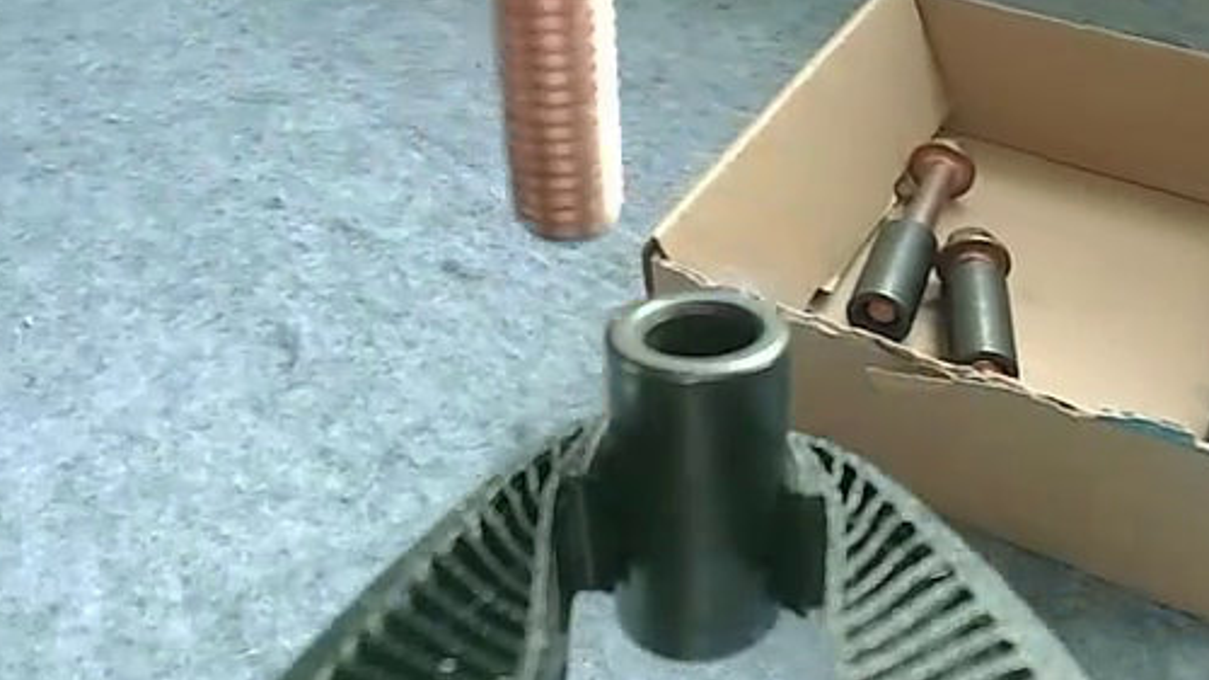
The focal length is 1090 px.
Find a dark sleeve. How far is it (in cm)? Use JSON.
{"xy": [695, 473], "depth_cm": 10.1}
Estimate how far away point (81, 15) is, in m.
0.431
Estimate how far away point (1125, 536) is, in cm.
22.4
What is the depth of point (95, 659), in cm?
22.1
